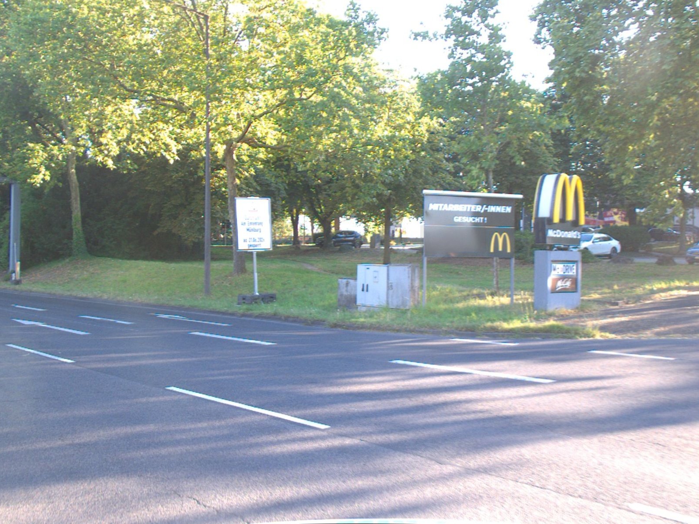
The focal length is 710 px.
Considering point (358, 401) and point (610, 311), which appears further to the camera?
point (610, 311)

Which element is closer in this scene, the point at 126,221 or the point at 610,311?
the point at 610,311

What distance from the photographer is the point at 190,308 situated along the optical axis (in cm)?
2261

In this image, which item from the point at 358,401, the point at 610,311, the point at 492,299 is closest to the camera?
the point at 358,401

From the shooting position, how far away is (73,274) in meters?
38.1

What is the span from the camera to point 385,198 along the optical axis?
32.7 meters

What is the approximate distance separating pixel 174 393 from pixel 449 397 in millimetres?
3261

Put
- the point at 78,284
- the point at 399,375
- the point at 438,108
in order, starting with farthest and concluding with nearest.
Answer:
1. the point at 78,284
2. the point at 438,108
3. the point at 399,375

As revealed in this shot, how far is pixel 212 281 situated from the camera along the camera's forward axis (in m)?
28.6

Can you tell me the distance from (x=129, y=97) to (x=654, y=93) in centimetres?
2258

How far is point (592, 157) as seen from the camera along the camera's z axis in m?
55.5

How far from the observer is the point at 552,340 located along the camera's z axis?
1389cm

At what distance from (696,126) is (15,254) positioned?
38636 millimetres

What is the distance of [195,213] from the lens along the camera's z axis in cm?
4232

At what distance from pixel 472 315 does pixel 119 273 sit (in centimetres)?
2378

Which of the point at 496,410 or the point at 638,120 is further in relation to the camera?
the point at 638,120

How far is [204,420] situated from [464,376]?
390 cm

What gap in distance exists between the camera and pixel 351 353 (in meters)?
12.0

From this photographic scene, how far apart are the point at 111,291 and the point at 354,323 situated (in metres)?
16.9

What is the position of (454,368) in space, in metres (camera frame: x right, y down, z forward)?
(1.53, 1.48, 10.28)

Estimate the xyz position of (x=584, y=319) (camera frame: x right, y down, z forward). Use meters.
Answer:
(5.48, 1.29, 16.38)

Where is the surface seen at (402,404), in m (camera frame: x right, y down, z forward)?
(0.59, 1.49, 7.79)

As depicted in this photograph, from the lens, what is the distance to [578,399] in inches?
310
